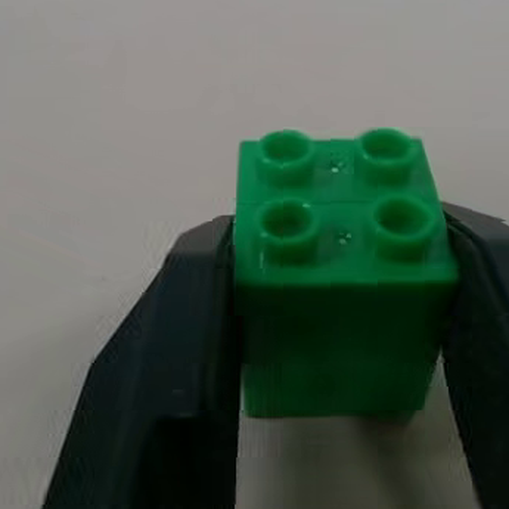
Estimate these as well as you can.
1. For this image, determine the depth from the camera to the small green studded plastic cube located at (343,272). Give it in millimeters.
About 76 mm
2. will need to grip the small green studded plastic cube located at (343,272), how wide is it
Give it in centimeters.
About 2.9 cm
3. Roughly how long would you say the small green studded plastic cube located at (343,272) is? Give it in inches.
About 1.7 in
